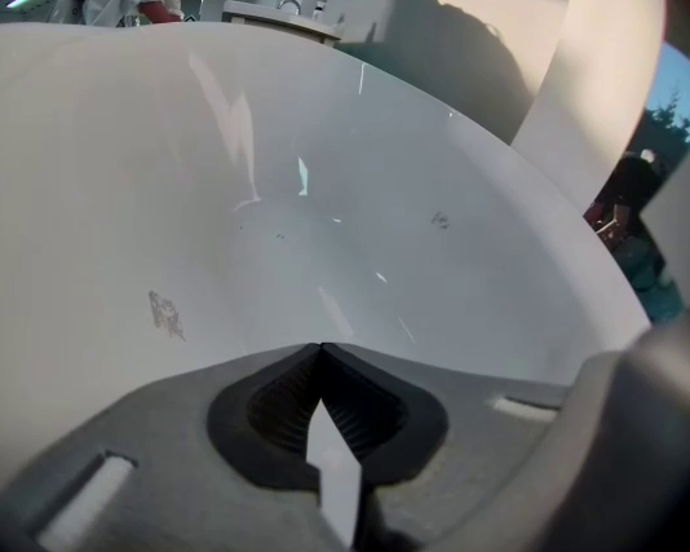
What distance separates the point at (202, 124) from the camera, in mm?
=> Approximately 307 millimeters.
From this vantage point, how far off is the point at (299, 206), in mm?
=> The depth is 582 millimeters.
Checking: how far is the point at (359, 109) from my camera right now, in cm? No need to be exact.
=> It's about 45 centimeters away.
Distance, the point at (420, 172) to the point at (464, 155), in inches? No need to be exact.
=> Looks like 4 inches.
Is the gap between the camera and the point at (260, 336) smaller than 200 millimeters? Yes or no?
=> no
